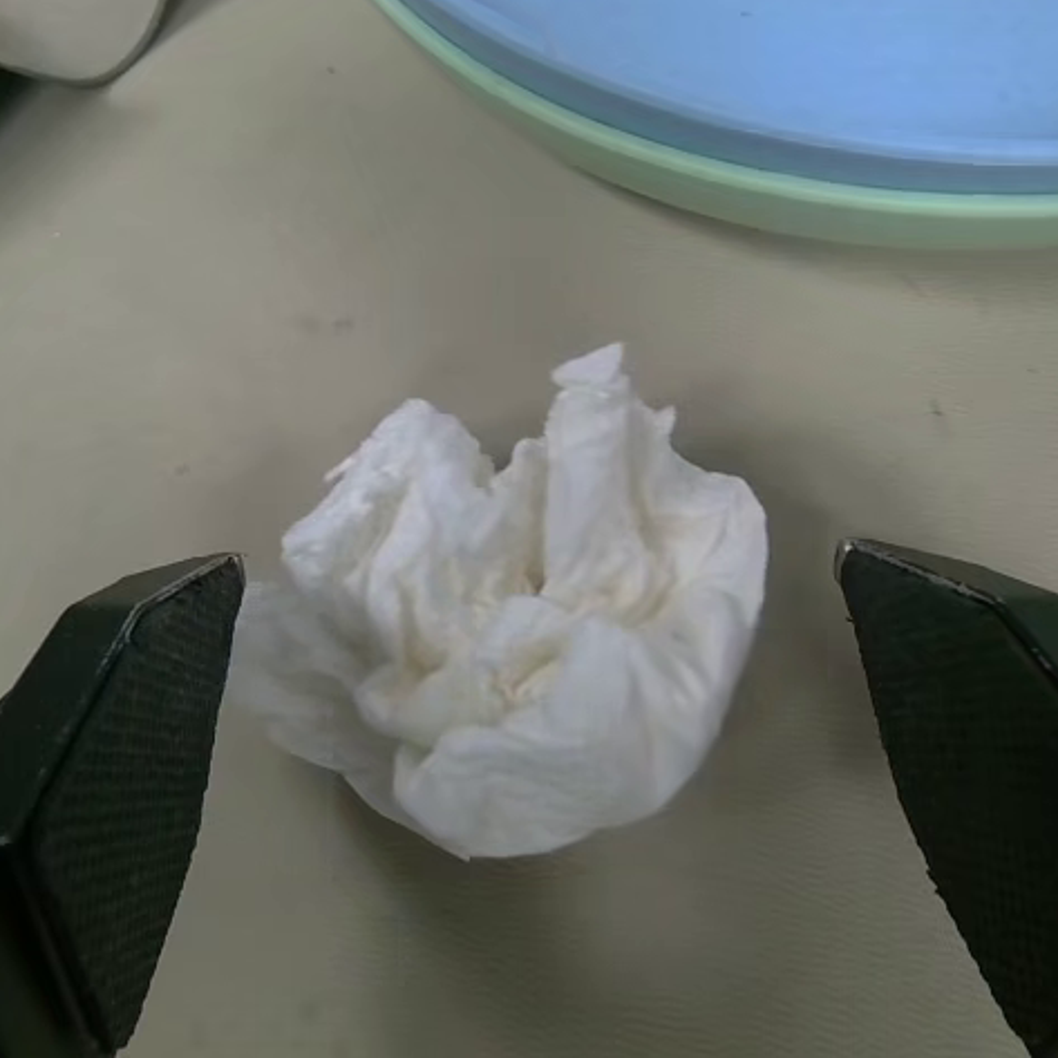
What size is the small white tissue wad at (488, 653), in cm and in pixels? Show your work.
Real span ≈ 5.2 cm
Edge pixels: (376, 806), (669, 410)
Apparent span = √((669 - 376)² + (806 - 410)²) = 493 px
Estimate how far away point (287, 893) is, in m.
0.100
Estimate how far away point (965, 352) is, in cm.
10.9
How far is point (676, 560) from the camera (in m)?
0.087
